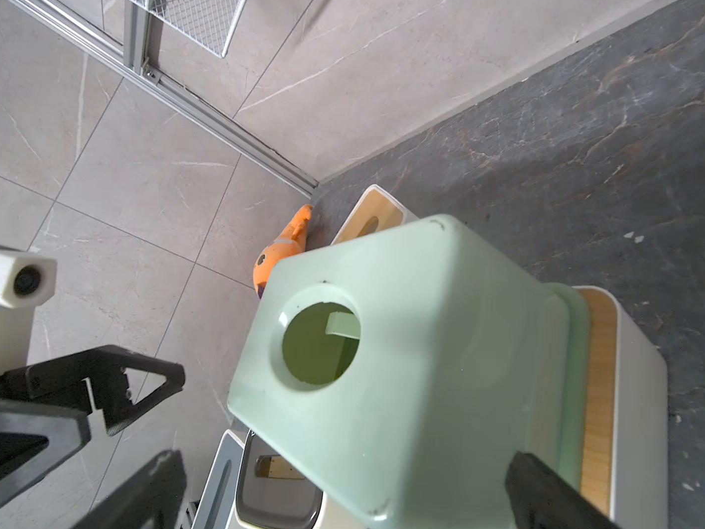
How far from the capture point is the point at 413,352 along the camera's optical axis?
0.374 ft

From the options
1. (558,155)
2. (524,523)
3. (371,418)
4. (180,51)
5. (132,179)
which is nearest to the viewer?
(524,523)

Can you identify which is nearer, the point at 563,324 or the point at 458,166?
the point at 563,324

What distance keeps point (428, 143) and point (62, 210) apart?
647mm

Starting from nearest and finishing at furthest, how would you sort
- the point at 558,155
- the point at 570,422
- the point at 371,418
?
the point at 371,418, the point at 570,422, the point at 558,155

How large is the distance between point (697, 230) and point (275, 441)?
28.8 centimetres

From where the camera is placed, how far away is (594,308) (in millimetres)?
162

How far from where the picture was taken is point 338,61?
1.706ft

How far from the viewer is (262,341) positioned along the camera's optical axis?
21.1cm

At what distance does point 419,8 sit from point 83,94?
2.037 ft

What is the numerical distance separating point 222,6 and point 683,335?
0.544m

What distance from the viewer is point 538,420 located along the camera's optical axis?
13.4cm

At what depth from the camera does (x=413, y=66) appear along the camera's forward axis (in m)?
0.485

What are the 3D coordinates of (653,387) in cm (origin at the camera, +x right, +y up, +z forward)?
(16.4, -6.2, 18.1)

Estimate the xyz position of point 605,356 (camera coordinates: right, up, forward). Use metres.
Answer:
(0.115, -0.039, 0.152)

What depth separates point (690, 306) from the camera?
0.208m

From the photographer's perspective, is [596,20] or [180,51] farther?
[180,51]

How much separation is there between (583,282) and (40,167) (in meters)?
0.816

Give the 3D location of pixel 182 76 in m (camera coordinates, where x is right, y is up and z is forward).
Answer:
(-0.340, 0.348, 0.680)

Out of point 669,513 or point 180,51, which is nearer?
point 669,513

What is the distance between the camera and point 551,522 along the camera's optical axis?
0.077 metres

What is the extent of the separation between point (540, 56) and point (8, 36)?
32.81 inches

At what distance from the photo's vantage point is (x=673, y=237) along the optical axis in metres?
0.230
